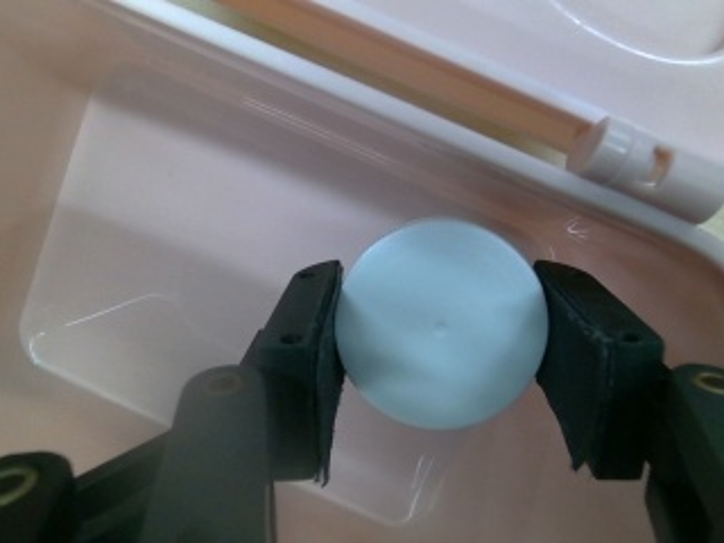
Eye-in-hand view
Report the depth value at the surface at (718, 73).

85 millimeters

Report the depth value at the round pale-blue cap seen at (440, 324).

91 millimeters

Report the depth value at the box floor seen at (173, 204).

209 millimeters

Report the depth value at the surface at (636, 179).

67 millimeters

